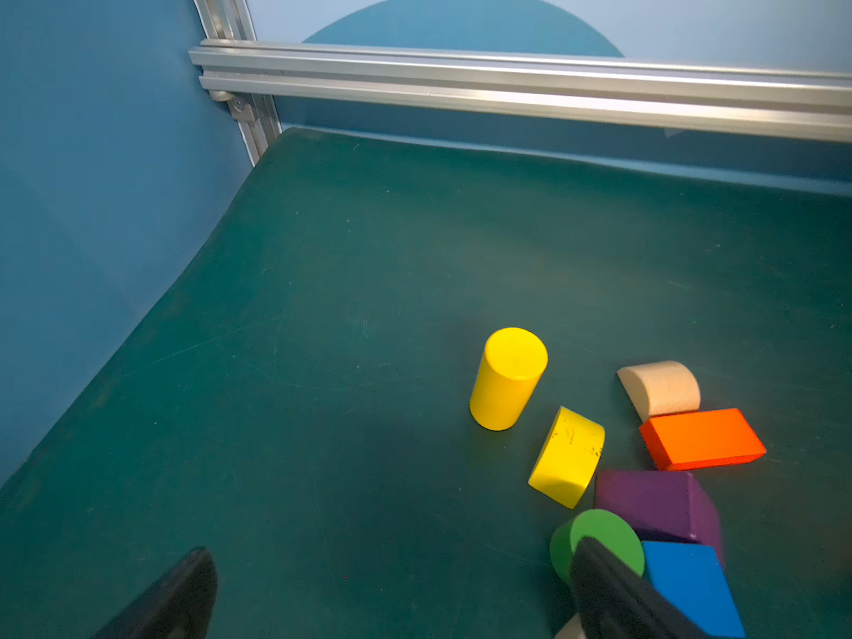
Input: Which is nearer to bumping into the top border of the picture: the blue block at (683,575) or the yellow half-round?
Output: the yellow half-round
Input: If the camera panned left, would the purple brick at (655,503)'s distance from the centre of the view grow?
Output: yes
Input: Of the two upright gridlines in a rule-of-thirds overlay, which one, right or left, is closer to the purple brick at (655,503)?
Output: right
